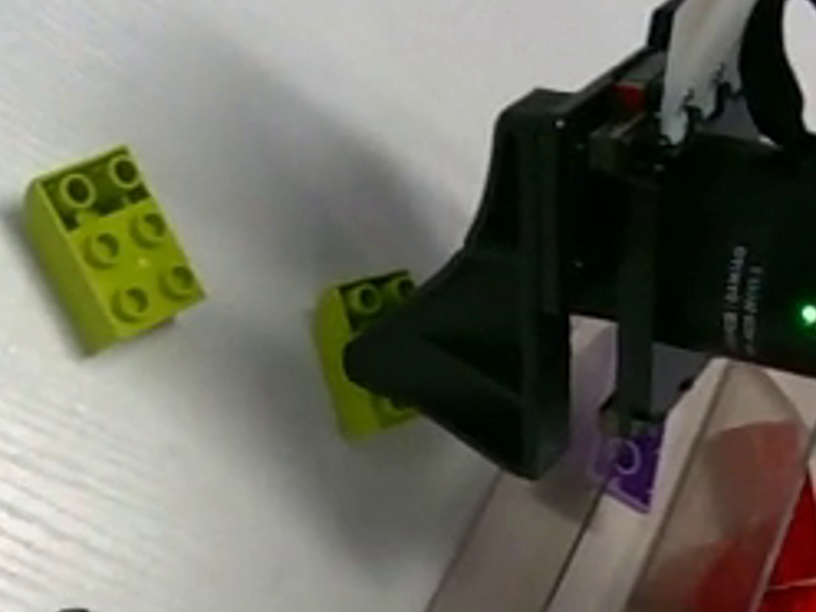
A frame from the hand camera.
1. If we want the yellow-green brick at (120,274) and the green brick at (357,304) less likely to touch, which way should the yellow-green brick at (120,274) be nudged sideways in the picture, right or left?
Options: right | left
left
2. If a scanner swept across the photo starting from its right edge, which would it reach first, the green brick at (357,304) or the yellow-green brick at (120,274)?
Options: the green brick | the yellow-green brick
the green brick
